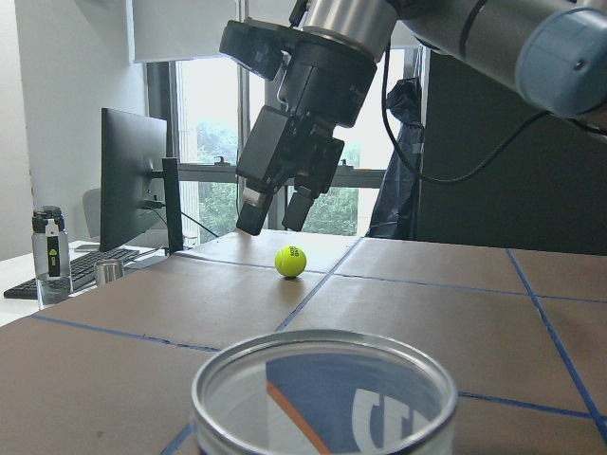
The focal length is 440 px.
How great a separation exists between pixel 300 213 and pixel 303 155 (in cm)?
8.2

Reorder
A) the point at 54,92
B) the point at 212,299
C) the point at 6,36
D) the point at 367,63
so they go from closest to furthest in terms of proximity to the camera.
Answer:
the point at 367,63
the point at 212,299
the point at 6,36
the point at 54,92

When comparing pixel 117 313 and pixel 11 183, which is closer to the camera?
pixel 117 313

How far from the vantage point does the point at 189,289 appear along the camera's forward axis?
852mm

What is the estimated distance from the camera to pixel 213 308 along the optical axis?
0.755 metres

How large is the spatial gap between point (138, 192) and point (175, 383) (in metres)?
0.743

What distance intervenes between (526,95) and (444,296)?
550 millimetres

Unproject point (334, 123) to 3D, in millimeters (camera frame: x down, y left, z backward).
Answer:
(-92, -26, -383)

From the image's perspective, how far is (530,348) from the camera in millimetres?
620

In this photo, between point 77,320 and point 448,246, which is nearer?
point 77,320

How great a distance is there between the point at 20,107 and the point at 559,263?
2.261 metres

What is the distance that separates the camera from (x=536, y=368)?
566 mm

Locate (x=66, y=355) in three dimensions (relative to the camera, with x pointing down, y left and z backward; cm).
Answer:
(16.7, 31.4, -58.3)

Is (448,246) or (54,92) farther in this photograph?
(54,92)

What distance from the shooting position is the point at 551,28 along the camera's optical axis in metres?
0.319

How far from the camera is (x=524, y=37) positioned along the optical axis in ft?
1.080

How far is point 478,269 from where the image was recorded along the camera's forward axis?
100.8 centimetres

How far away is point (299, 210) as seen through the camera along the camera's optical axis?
1.481 feet

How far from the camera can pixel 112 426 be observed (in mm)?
443

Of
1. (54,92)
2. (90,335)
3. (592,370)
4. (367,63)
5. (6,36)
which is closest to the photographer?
(367,63)

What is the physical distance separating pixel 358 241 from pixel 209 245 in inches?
16.78

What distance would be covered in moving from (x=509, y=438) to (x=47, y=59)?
8.171 feet

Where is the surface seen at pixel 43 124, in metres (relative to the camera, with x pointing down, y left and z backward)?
(-0.514, 1.270, -2.143)
